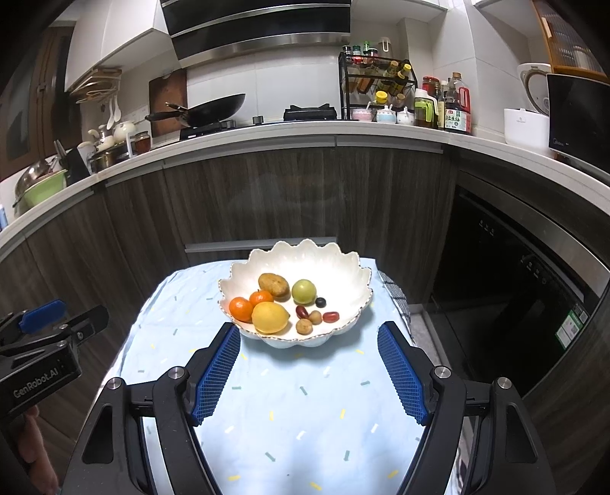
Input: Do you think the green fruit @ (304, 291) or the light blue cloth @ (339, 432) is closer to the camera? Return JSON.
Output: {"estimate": "light blue cloth"}
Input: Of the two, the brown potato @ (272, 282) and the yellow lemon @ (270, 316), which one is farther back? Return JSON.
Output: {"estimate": "brown potato"}
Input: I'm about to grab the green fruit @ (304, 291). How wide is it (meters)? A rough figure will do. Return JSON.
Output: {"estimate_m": 0.05}
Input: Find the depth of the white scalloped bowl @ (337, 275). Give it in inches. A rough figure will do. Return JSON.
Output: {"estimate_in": 19}
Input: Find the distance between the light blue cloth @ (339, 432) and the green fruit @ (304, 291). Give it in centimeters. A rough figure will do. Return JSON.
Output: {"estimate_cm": 26}
